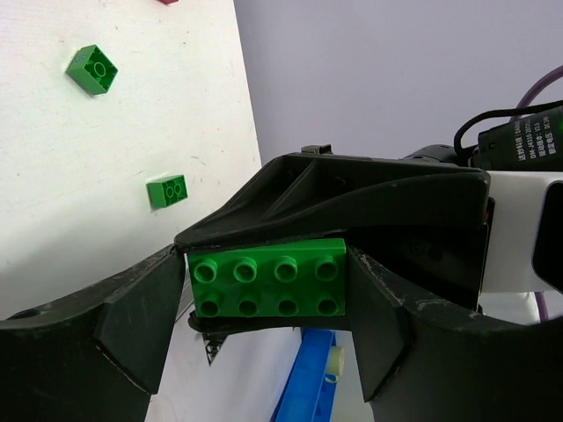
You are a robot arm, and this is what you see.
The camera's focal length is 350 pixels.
With zero at the image's left edge, would a horizontal ruler reading at the green brick at pixel (294,279) exceed one at the green lego at pixel (91,69)? Yes.
Approaching the green lego at pixel (91,69) to sweep it over to the green brick at pixel (294,279): come at it from the right or left, in camera terms? Left.
Would the camera flash's light be weaker by the time it reached the green brick at pixel (294,279) than at the green lego at pixel (91,69)? No.
